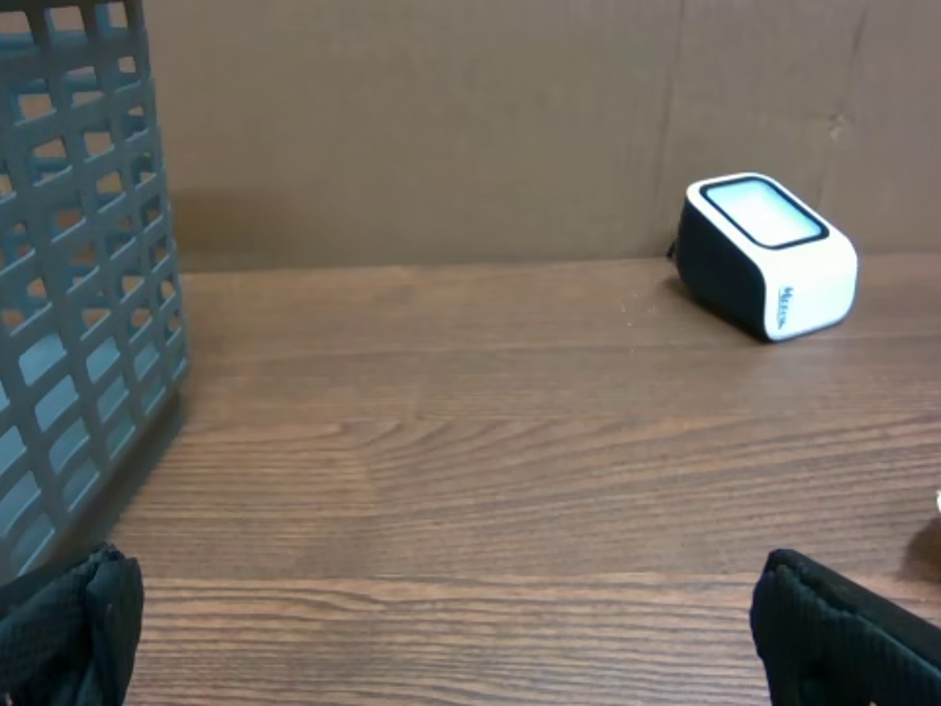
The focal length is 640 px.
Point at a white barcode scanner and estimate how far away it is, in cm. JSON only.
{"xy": [769, 255], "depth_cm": 44.8}
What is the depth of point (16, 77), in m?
0.23
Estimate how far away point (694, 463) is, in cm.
36.1
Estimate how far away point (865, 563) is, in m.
0.29
